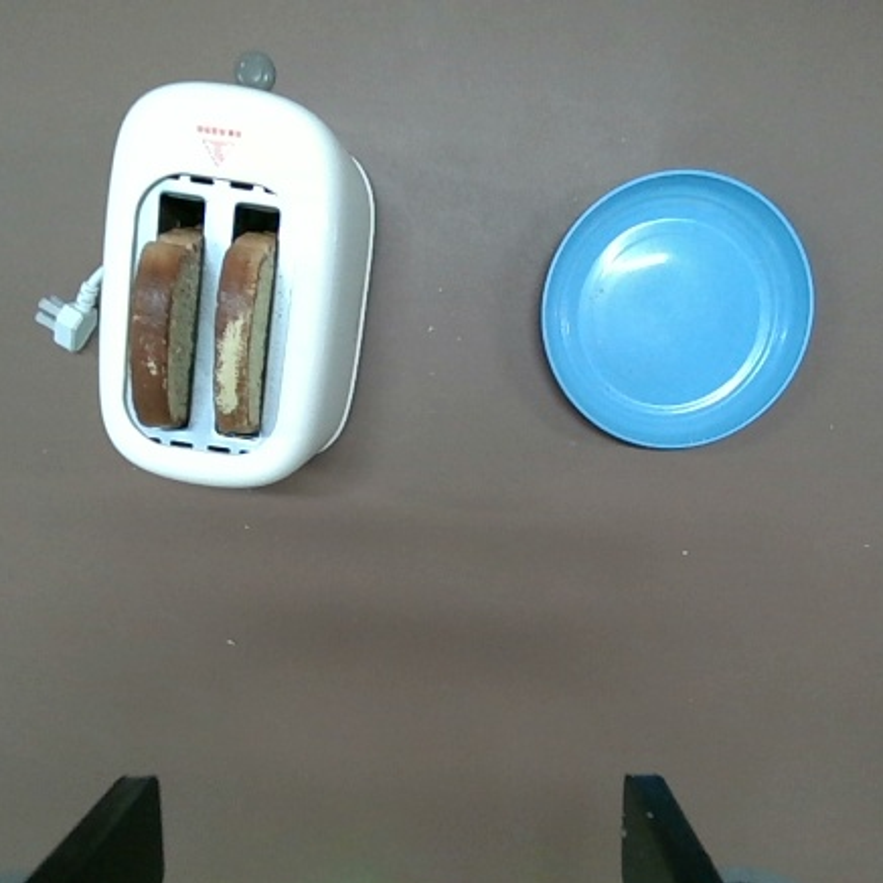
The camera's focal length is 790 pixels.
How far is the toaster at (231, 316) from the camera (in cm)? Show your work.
Real size ≈ 21.6 cm
Edges: (216, 484), (252, 89)
Apparent size = √((252 - 216)² + (484 - 89)²) = 397 px
Depth = focal length × real size / apparent size = 790 × 21.6 / 397 = 43.0 cm
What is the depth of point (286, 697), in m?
0.663
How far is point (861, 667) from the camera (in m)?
0.652
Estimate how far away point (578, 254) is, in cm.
56.8
